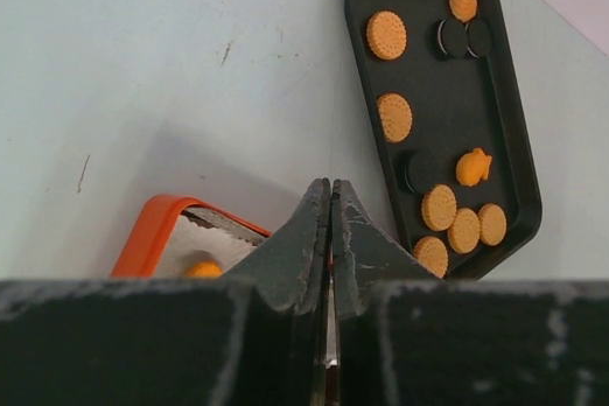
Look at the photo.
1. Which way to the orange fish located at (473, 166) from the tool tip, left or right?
Right, no doubt.
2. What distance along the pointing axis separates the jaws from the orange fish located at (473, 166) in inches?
The orange fish located at (473, 166): 9.5 inches.
